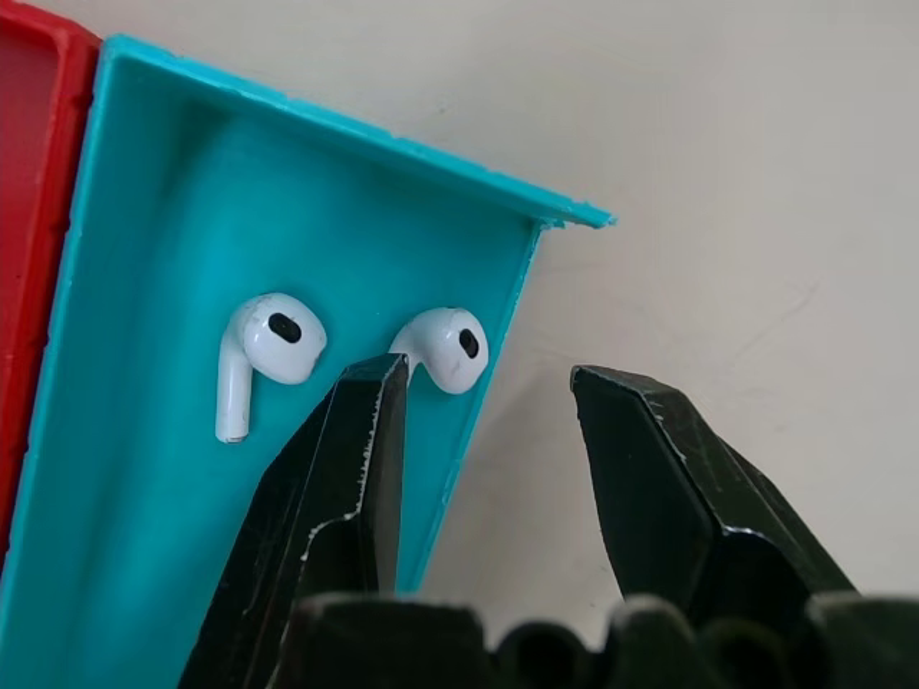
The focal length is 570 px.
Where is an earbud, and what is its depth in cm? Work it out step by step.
Pixel: (276, 338)
Edge pixels: (216, 396), (308, 309)
Apparent size = sqrt((308 - 216)^2 + (396 - 309)^2) = 127 px
Physical size: about 2.4 cm
Distance from the camera = focal length * physical size / apparent size = 570 * 2.4 / 127 = 10.8 cm
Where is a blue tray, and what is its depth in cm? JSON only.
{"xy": [224, 190], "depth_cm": 10.2}
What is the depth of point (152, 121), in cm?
8.4
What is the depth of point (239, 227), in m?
0.10
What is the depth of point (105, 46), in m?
0.07
